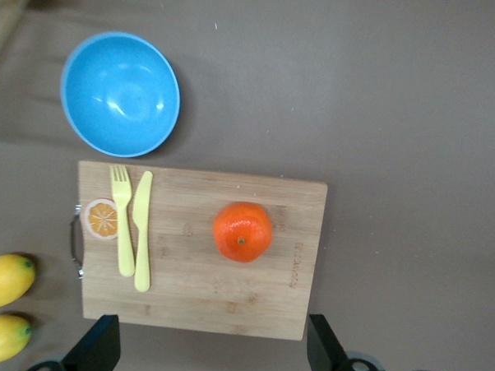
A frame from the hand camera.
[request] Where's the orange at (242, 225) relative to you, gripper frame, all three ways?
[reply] right by 1.9 centimetres, up by 1.5 centimetres, forward by 21.0 centimetres
